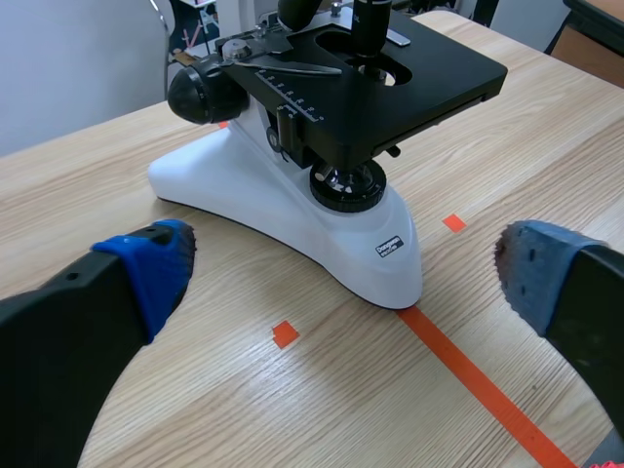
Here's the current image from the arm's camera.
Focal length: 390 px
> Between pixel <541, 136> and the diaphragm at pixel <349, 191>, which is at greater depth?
pixel <541, 136>
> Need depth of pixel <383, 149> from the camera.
0.214 meters
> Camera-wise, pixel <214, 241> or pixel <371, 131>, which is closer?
pixel <371, 131>
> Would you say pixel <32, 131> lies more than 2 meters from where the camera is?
no
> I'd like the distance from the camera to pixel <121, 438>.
0.273 meters
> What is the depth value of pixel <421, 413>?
0.288 meters
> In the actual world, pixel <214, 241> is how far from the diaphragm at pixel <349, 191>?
0.155 meters
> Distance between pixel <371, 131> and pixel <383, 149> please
0.014 meters
